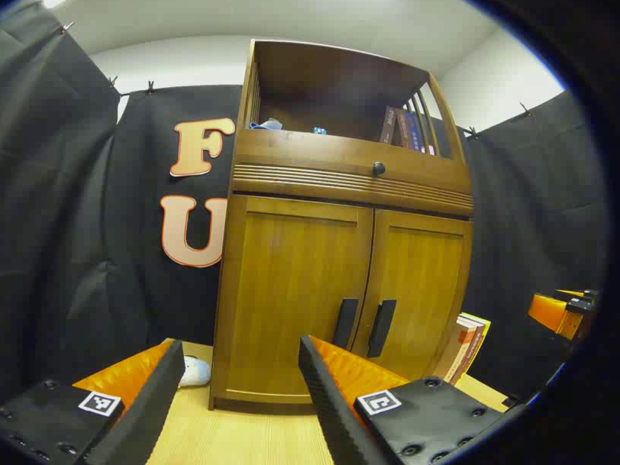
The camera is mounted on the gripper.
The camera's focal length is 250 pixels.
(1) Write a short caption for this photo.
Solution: A robot gripper faces a wooden cabinet set against black curtains.
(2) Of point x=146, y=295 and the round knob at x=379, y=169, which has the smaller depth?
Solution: Should be the round knob at x=379, y=169.
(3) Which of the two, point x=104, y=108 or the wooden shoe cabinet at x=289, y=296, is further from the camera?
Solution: Probably point x=104, y=108.
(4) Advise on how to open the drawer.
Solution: Grip its round knob and pull it straight out towards you.
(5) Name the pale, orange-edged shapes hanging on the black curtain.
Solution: The letters F and U
